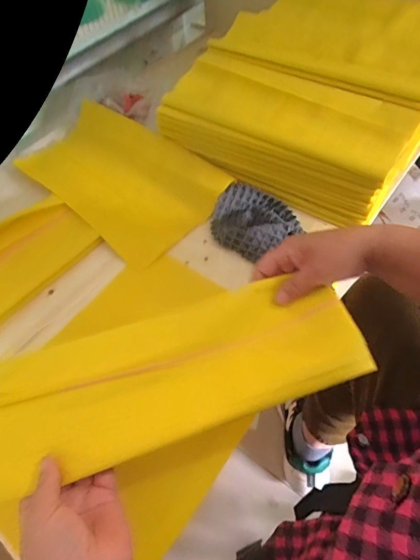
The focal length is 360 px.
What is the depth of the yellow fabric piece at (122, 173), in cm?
62.1
